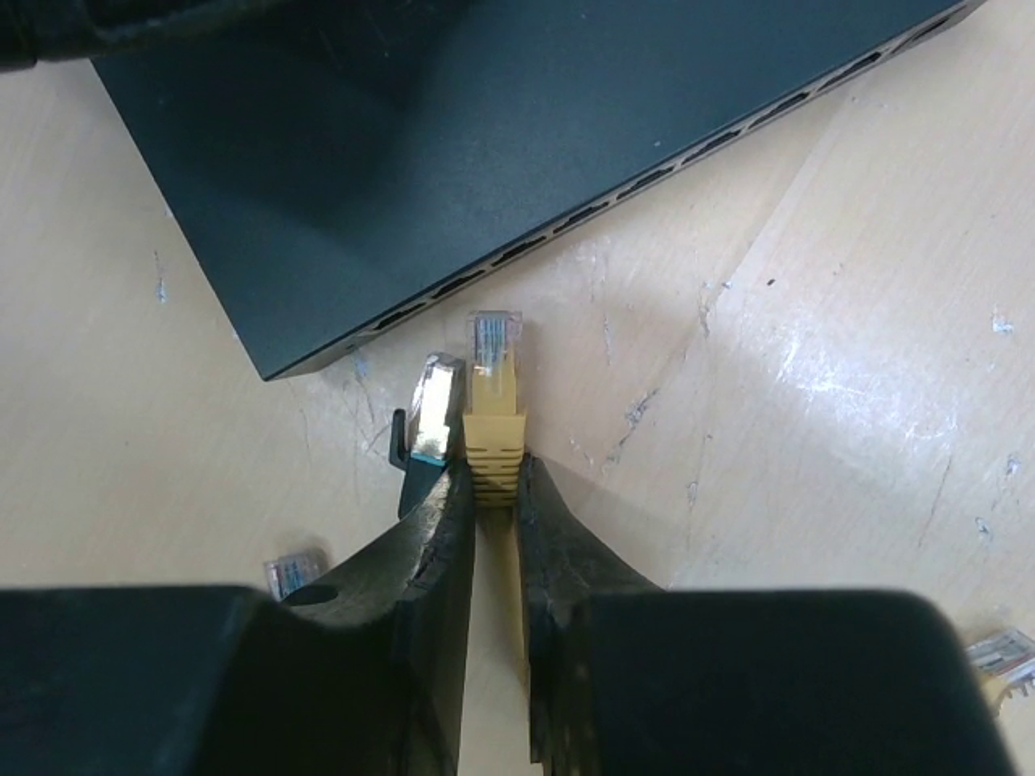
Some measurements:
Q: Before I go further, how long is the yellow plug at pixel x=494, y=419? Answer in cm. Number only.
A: 4.4
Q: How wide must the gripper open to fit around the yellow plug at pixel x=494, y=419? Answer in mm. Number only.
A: 12
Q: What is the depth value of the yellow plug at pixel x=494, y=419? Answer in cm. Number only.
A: 13.6
